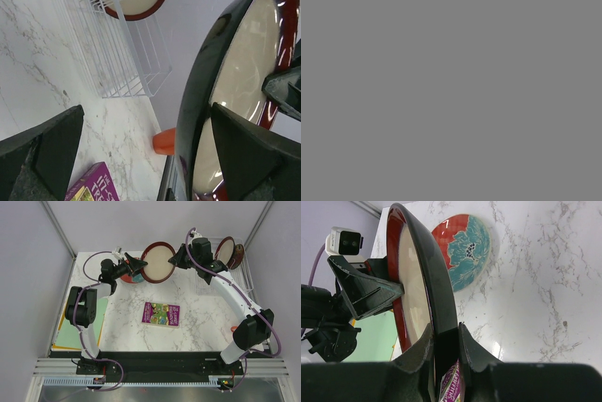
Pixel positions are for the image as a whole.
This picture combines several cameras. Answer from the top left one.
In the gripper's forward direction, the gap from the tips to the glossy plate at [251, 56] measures 6.8 centimeters.
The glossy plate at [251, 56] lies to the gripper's right.
